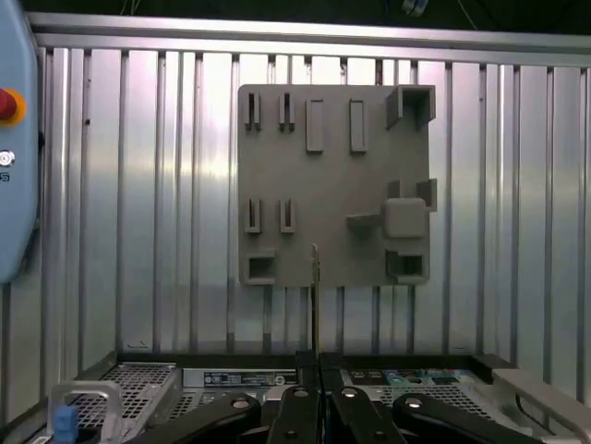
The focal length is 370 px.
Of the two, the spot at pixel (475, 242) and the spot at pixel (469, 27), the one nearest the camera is the spot at pixel (475, 242).
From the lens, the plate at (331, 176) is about 394 mm away.
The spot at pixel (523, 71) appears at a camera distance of 412 mm.
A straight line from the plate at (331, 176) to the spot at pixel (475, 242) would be 178 mm long.
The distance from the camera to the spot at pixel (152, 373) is 360 mm.
